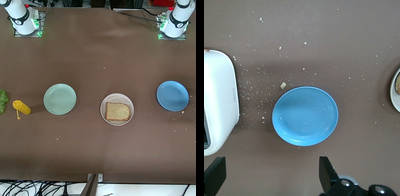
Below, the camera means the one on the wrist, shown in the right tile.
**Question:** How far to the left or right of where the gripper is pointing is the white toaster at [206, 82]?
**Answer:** Left by 0.136 metres

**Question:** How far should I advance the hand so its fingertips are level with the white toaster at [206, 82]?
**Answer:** 0.143 metres

